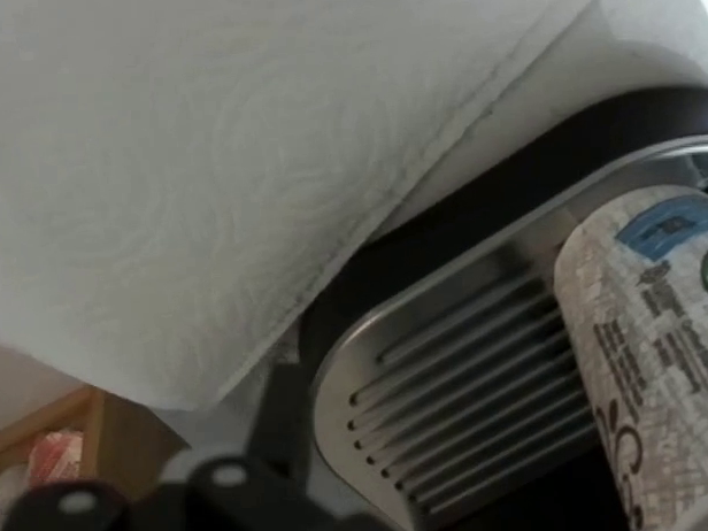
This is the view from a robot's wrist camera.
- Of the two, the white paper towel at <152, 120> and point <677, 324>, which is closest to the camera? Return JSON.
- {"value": "point <677, 324>"}
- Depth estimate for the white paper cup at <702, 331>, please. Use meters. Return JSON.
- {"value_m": 0.208}
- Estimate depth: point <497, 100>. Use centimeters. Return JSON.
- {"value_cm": 27.8}
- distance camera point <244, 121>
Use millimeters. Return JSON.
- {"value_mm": 268}
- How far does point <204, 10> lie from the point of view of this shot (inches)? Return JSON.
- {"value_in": 9.7}
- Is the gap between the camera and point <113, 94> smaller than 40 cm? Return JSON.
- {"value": true}
